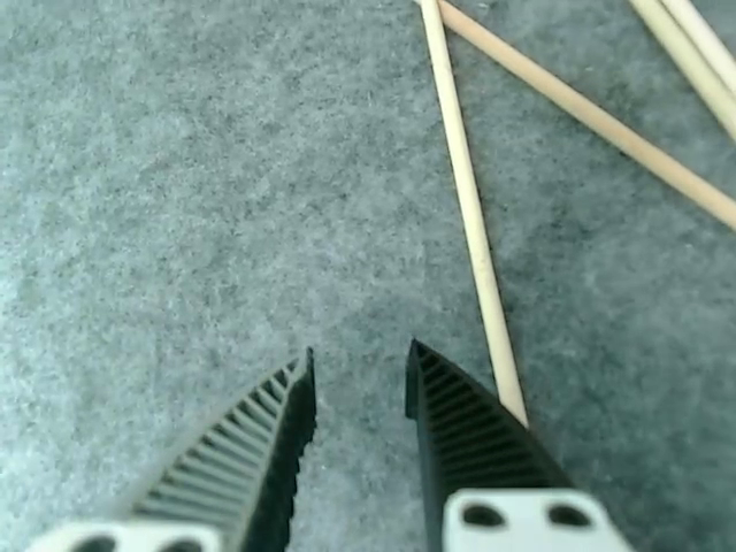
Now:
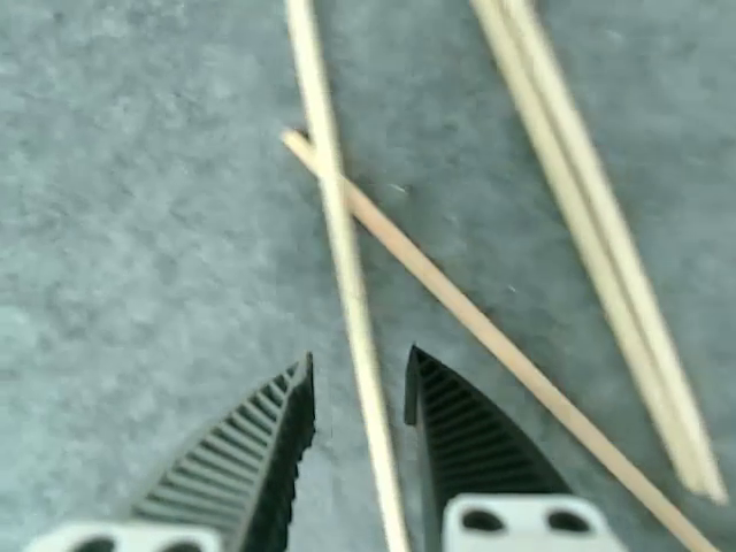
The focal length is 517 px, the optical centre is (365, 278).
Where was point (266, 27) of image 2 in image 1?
out of view
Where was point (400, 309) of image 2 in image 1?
[494, 101]
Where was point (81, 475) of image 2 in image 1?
[195, 264]
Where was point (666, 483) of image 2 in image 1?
out of view
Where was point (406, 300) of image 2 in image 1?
[499, 93]
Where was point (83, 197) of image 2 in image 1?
[237, 39]
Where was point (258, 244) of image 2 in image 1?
[369, 60]
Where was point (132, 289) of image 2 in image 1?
[264, 101]
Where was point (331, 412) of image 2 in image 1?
[430, 196]
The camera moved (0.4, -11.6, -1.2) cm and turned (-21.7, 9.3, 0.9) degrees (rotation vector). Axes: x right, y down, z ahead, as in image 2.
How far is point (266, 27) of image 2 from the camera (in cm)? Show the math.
Match in image 1: out of view, so can't triangulate
Depth by eye ≈ 13.1 cm
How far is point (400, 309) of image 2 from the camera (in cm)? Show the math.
Match in image 1: (494, 101)
Lens distortion: small
Without the rotation = (494, 101) rotated by (21.7, -9.3, -0.9) degrees = (422, -157)
Disparity in y = -157 - 309 = -466 px
Pixels from centre = -157 - 278 = -435 px
Depth = (focal length · move down - pixels from centre · move ahead) / disparity = (517 · (-11.6) - (-435) · (-1.2)) / (-466) = (-5997.2 - 522) / (-466) = -6519.2 / (-466) = 14.0 cm
